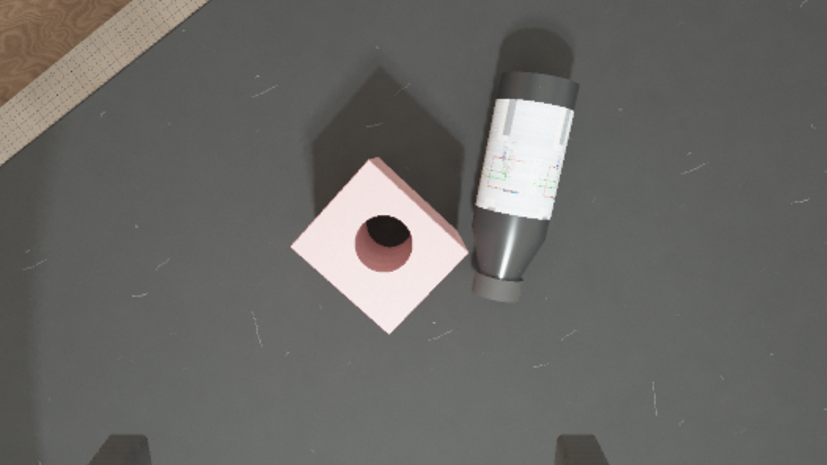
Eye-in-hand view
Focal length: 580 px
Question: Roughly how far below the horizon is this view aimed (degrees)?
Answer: 82

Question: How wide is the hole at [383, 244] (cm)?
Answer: 3.0

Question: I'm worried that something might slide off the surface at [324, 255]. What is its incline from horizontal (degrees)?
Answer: 0

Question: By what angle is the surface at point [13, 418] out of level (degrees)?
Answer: 0

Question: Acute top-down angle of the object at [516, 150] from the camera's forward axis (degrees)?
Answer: 10

